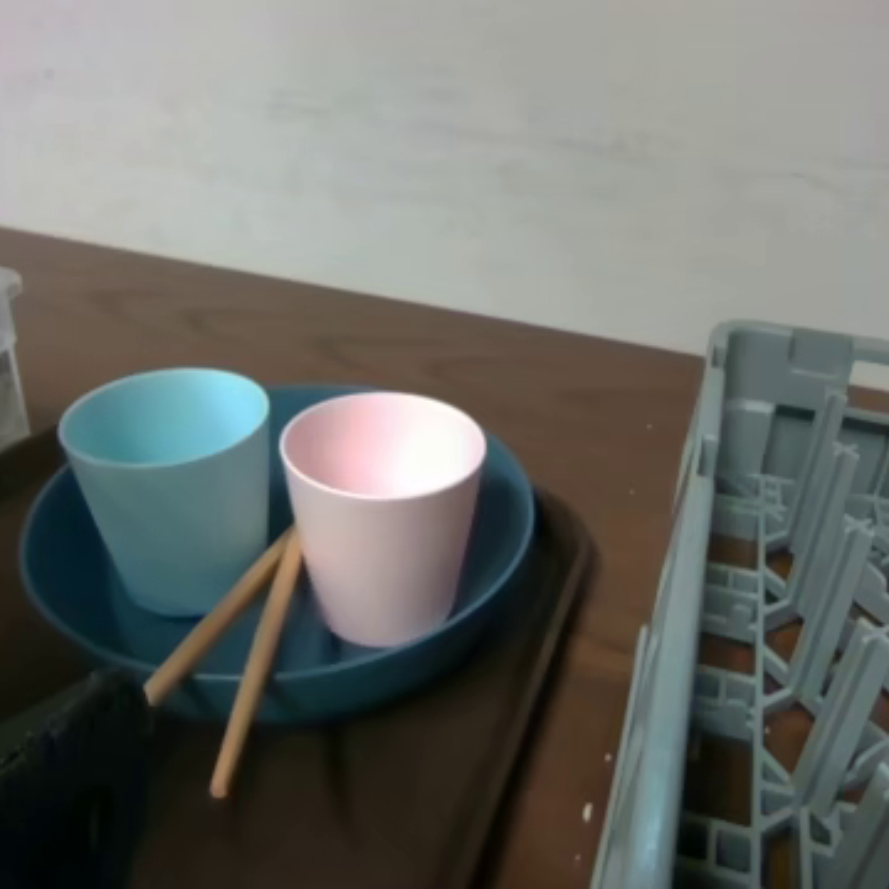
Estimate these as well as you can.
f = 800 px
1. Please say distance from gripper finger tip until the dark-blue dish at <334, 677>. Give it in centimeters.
Approx. 18.7cm.
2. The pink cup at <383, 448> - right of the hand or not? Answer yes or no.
No.
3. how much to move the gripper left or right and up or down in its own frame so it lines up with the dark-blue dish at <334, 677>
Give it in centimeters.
Left by 6.3cm / down by 11.1cm.
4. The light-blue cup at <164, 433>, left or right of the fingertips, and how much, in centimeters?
Left by 15.0cm.
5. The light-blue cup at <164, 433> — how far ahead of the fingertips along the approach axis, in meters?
Approx. 0.231m.
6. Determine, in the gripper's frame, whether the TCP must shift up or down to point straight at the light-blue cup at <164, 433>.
Down.
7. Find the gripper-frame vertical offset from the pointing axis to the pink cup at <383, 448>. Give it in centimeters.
Down by 6.7cm.
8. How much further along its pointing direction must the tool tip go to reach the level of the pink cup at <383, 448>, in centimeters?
Approx. 22.5cm.
